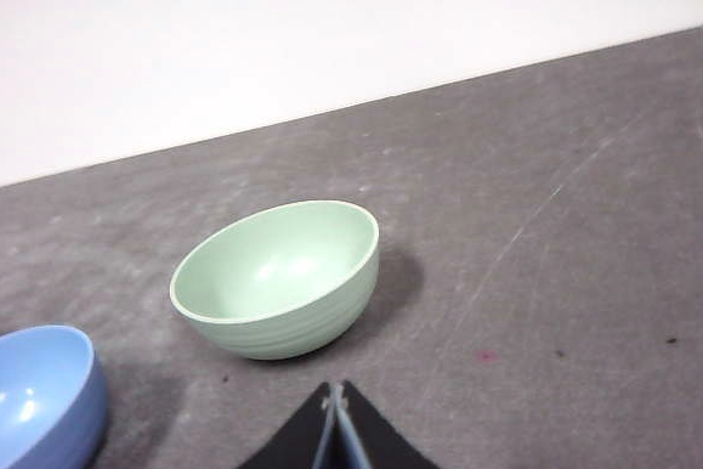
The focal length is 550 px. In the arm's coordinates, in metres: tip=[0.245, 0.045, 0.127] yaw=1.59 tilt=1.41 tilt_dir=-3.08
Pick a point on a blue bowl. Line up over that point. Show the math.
Blue bowl: pixel (5, 419)
Spot straight below the gripper: below the image
Offset right in the image ≈ -0.246 m
Offset up in the image ≈ 0.161 m
Image right, in the arm's axes = (cos(yaw), sin(yaw)) = (cos(1.59), sin(1.59)) = (-0.019, 1.000)
Image up, in the arm's axes = (-sin(yaw), cos(yaw)) = (-1.000, -0.019)
Move = offset right × image right + offset up × image up = -0.246 × (-0.019, 1.000) + 0.161 × (-1.000, -0.019) = (-0.156, -0.249) m
New position = tip + move = (0.245, 0.045) + (-0.156, -0.249) = (0.089, -0.204) m
Length of the move = √((-0.156)² + (-0.249)²) = 0.294 m
Already lined up (within 0.02 m)? 0.294 ≥ 0.02, so no
